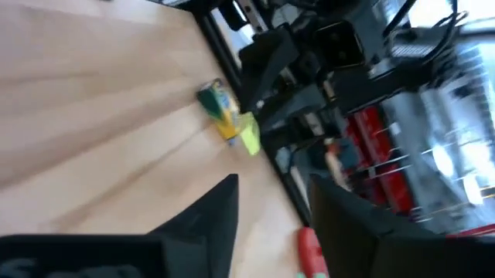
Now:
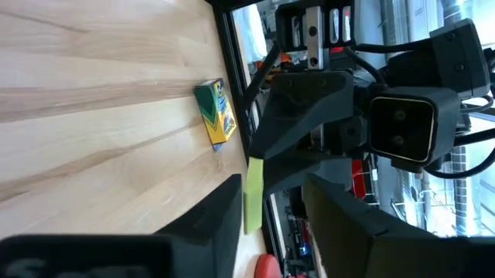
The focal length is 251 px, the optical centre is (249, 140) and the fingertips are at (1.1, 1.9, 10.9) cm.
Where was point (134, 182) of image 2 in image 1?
[170, 189]
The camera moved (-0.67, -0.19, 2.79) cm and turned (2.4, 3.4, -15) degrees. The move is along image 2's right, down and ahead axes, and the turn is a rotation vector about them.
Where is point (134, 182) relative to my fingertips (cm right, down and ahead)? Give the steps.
In image 1: (170, 189)
Lens distortion: small
Without the rotation = (170, 189) rotated by (-2.4, -3.4, 15) degrees = (141, 176)
Disparity in x = 141 − 134 = 7 px, too small to triangulate
Depth ≈ 25.8 cm
Right of the camera = (x − centre x) × depth ÷ focal length = (134 − 249) × 25.8 ÷ 251 = -11.8 cm
Down from the camera = (y − centre y) × depth ÷ focal length = (182 − 140) × 25.8 ÷ 251 = 4.3 cm
Offset = (right, down, depth) − fingertips = (-11.8, 4.3, 25.8) − (1.1, 1.9, 10.9) = (-12.9, 2.4, 14.9) cm
Between the fingers? no
